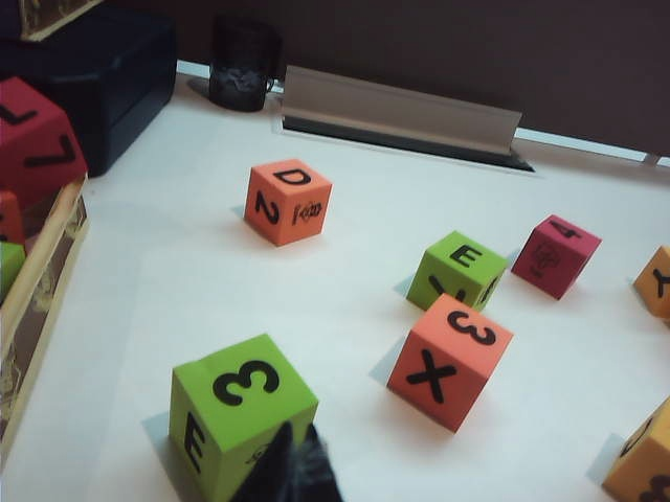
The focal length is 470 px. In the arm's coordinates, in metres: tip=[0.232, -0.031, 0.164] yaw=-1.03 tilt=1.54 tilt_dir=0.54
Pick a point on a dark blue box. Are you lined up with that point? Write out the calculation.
Dark blue box: at (106, 85)
Spot straight below the gripper: below the picture
Error right in the picture ≈ -0.185 m
Error up in the picture ≈ 0.339 m
Picture right, in the arm's axes = (cos(yaw), sin(yaw)) = (cos(-1.03), sin(-1.03)) = (0.515, -0.857)
Picture up, in the arm's axes = (-sin(yaw), cos(yaw)) = (0.857, 0.515)
Move = error right · picture right + error up · picture up = -0.185 · (0.515, -0.857) + 0.339 · (0.857, 0.515) = (0.195, 0.333) m
Goal = tip + move = (0.232, -0.031) + (0.195, 0.333) = (0.427, 0.302) m
Distance to move = √(0.195² + 0.333²) = 0.386 m
Lined up (within 0.02 m)? 0.386 ≥ 0.02, so no
